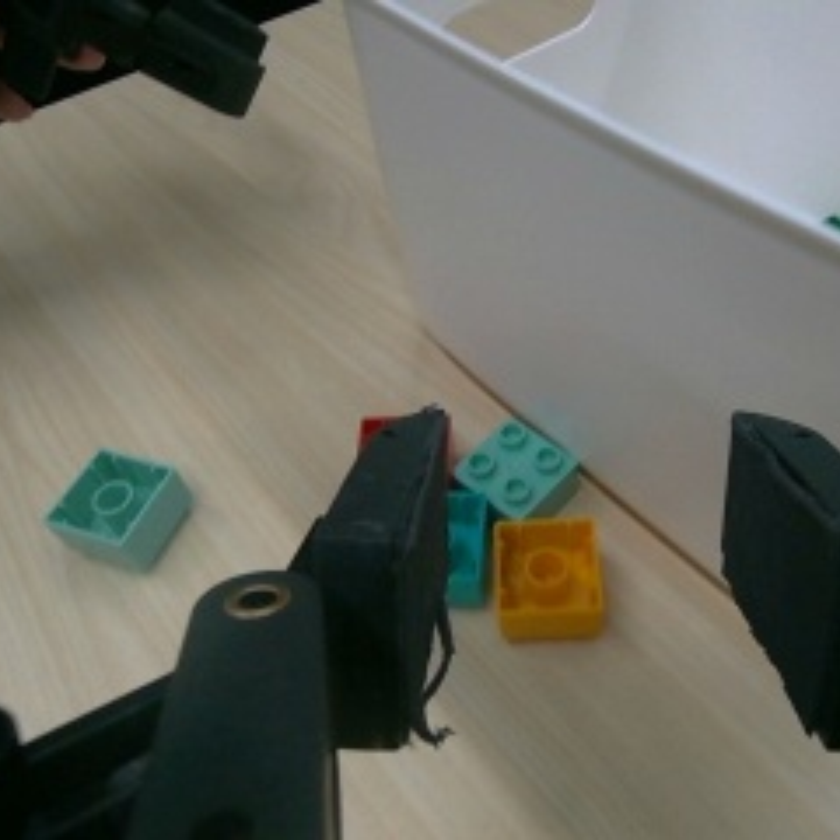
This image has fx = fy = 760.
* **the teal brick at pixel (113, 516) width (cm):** 3.9
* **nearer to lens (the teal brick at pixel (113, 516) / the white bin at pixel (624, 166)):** white bin
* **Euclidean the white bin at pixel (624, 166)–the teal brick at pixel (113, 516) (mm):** 202
